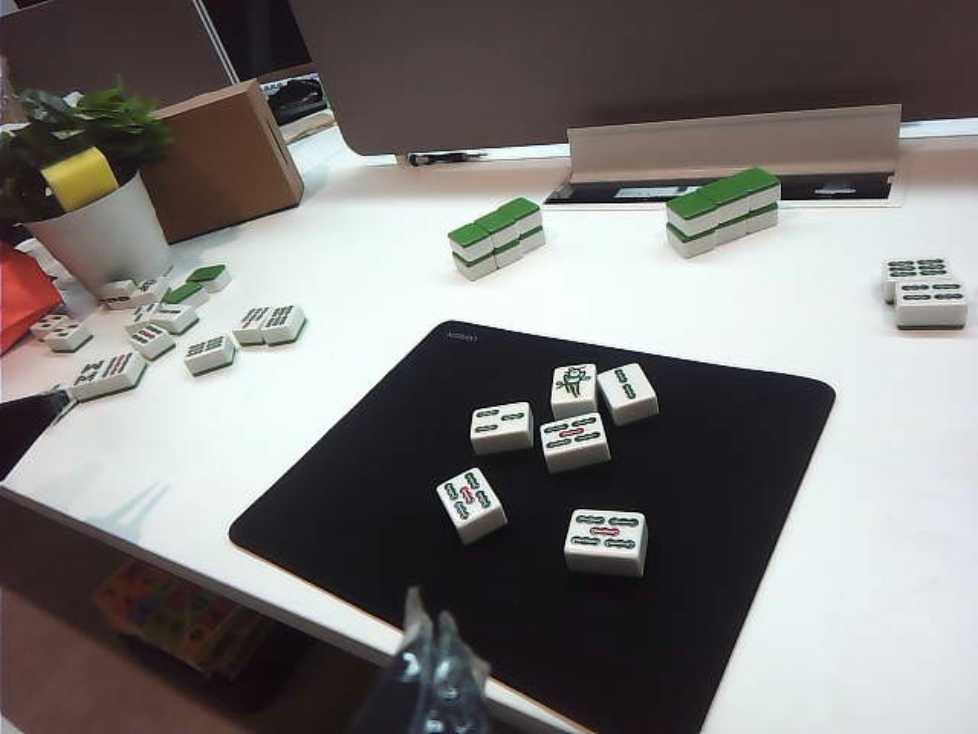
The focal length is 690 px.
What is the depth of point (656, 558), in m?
0.41
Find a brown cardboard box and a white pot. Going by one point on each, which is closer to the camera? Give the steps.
Brown cardboard box: at (223, 158), depth: about 103.0 cm
White pot: at (110, 240), depth: about 90.6 cm
Compare the depths: 90.6 < 103.0
Closer to the camera: white pot
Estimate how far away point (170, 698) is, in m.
1.37
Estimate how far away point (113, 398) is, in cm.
74.5
